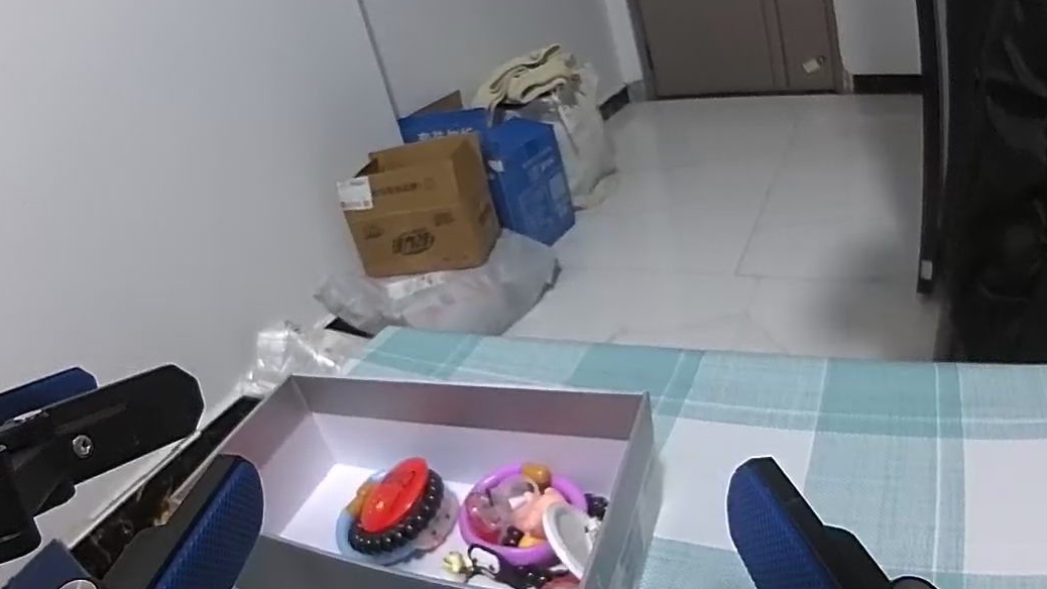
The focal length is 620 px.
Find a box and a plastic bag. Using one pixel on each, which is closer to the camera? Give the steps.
Box: at (321, 436), depth ≈ 31.9 cm
Plastic bag: at (483, 300), depth ≈ 116.6 cm
Depths: 31.9 < 116.6
Closer: box
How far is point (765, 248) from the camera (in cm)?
124.1
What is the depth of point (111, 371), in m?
0.895
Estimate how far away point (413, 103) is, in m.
1.473
